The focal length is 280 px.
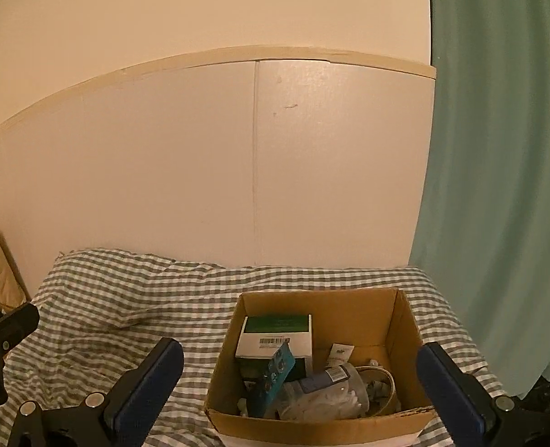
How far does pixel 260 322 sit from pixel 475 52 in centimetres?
69.2

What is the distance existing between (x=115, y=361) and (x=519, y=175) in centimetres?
99.1

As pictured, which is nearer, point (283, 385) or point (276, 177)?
point (283, 385)

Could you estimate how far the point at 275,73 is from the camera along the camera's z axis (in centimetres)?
45.3

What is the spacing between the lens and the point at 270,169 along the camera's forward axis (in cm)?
51.5

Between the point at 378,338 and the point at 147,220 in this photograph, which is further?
the point at 147,220

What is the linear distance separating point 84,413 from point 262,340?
279 mm

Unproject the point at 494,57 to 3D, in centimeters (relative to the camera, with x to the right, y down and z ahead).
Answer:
(48.5, -41.8, 41.9)

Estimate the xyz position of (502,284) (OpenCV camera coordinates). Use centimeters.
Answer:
(66.4, 15.7, 61.5)

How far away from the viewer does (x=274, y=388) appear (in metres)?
0.230

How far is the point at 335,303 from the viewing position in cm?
35.5

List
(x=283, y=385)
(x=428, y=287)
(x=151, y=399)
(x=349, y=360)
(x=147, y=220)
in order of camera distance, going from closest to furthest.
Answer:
(x=151, y=399)
(x=283, y=385)
(x=349, y=360)
(x=428, y=287)
(x=147, y=220)

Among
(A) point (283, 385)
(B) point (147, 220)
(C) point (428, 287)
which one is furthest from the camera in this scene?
(B) point (147, 220)

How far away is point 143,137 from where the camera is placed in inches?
19.99

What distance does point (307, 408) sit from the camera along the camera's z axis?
0.763 ft

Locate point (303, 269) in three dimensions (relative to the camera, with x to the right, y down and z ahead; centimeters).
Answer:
(5.4, 8.6, 52.6)

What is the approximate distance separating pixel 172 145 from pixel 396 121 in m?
0.421

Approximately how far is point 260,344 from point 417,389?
188 millimetres

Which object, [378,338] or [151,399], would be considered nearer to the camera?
[151,399]

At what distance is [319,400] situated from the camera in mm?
233

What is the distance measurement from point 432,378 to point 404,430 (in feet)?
0.612

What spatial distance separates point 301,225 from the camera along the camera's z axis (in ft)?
1.788

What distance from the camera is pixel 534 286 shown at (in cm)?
57.5
